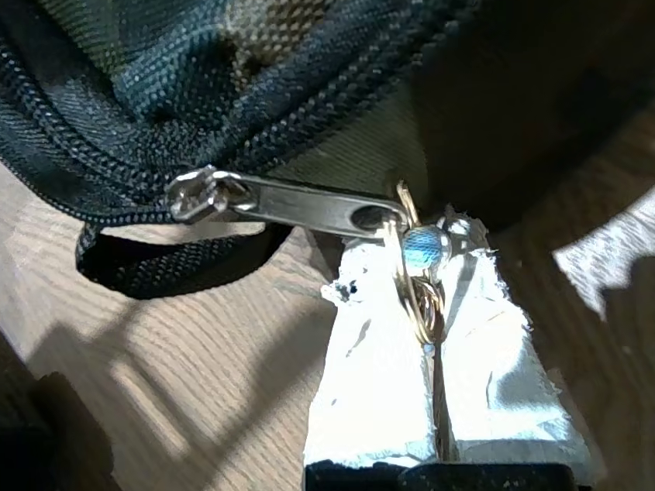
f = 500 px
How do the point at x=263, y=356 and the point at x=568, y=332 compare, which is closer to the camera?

the point at x=568, y=332

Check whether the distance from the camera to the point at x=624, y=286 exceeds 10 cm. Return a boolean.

true

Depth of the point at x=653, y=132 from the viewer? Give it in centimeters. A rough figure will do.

18 cm

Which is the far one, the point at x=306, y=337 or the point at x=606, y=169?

the point at x=306, y=337

